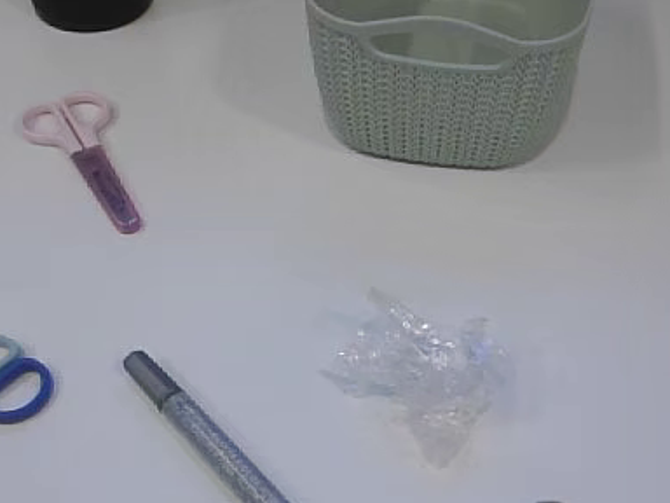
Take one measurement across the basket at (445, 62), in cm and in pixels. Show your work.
Real span ≈ 14.0 cm
Opposite edges: (314, 66), (576, 66)
Apparent span = 576 - 314 = 262 px
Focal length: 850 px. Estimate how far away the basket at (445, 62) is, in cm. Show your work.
Distance = focal length × real span / apparent span = 850 × 14.0 / 262 = 45.4 cm
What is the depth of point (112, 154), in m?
0.498
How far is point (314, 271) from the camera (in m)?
0.449
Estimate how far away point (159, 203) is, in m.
0.476
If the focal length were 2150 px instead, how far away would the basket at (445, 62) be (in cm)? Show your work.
Distance = focal length × real span / apparent span = 2150 × 14.0 / 262 = 114.9 cm
